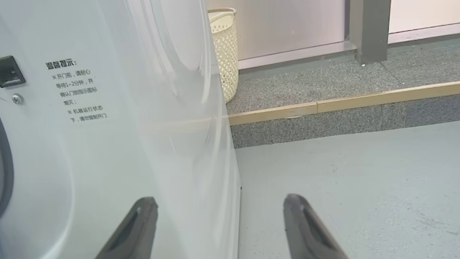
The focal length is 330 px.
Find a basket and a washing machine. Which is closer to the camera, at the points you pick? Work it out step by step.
Basket: pixel (223, 15), depth ≈ 87.7 cm
Washing machine: pixel (48, 14), depth ≈ 21.0 cm
Compare the depths: 21.0 < 87.7
Answer: washing machine
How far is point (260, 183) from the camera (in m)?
0.855
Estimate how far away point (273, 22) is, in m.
1.175
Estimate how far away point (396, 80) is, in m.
0.928
